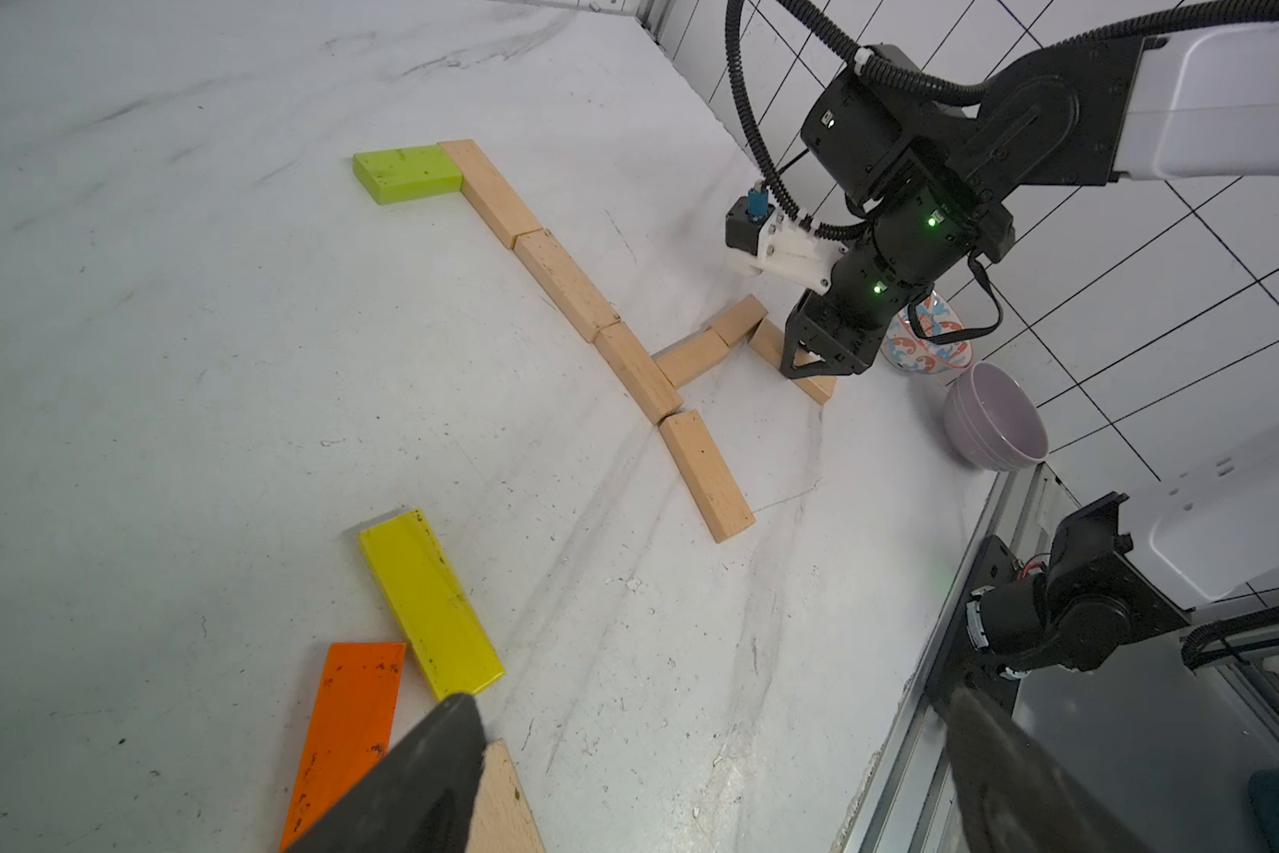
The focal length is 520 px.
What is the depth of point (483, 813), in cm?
21.8
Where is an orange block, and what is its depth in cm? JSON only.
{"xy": [355, 694], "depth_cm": 21.7}
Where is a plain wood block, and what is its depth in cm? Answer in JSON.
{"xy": [727, 513], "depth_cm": 36.0}
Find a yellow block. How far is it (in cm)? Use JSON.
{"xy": [458, 662], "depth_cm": 24.0}
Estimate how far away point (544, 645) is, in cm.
27.4
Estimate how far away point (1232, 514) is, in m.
0.30
